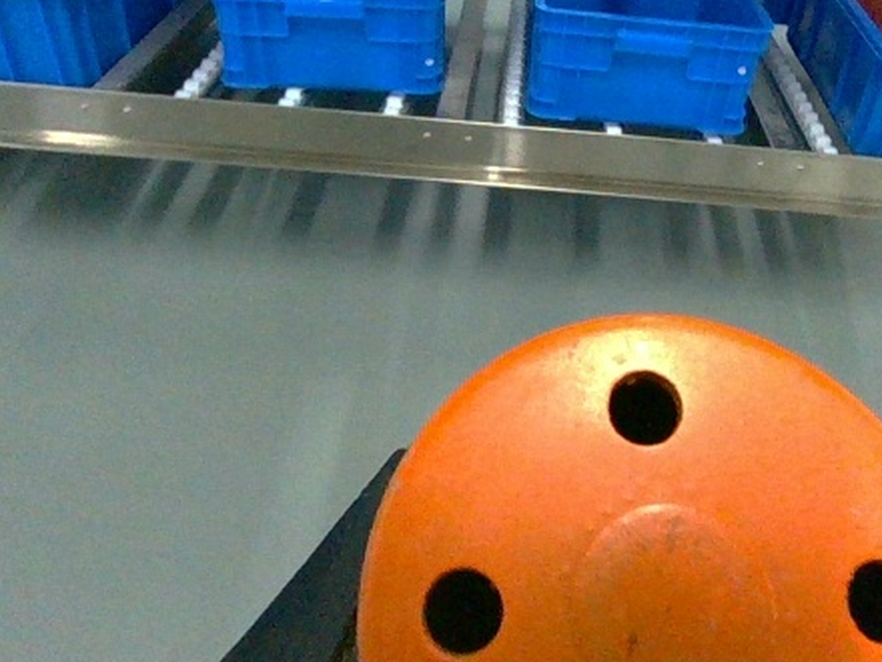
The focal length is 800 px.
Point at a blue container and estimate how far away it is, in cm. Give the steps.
Pixel: (652, 31)
Opposite edges: (534, 17), (768, 38)
Size in pixels = √((768 - 534)² + (38 - 17)²) = 235 px
Actual size ≈ 31.8 cm
Distance = focal length · actual size / size in pixels = 800 · 31.8 / 235 = 108.3 cm
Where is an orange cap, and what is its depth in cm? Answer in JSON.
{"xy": [652, 522], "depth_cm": 7.2}
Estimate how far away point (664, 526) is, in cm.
7.2
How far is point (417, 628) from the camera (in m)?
0.071
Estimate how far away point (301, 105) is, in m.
1.166
